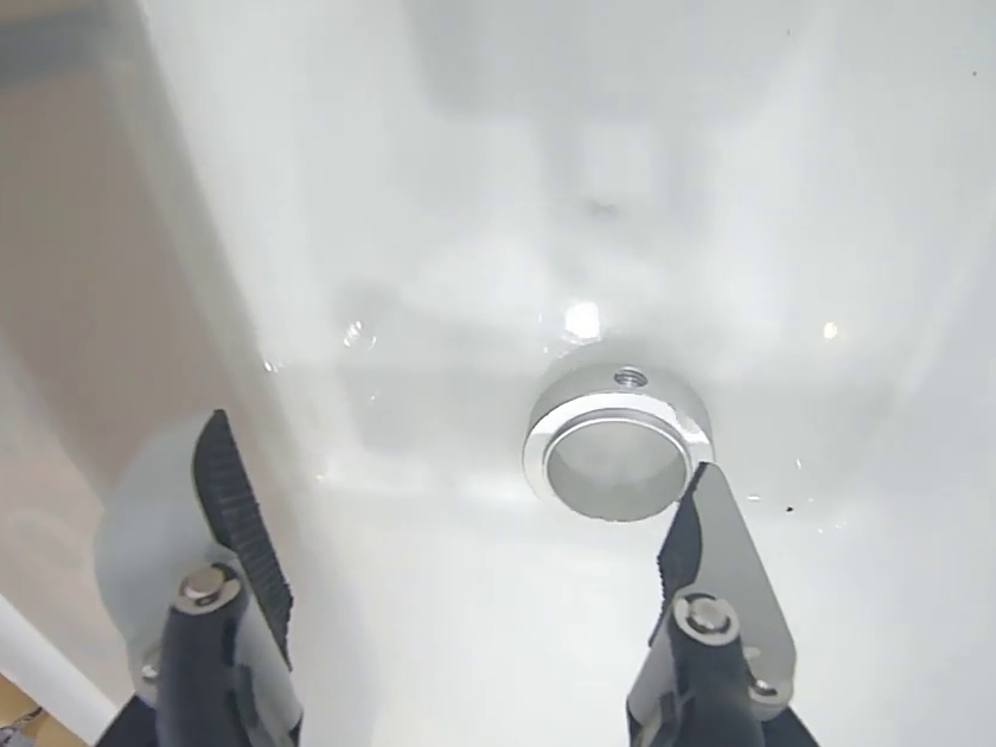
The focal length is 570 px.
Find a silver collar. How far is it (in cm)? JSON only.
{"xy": [619, 440], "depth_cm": 14.9}
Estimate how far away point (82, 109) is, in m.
0.111
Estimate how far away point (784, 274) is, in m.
0.121
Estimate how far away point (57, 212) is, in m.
0.109
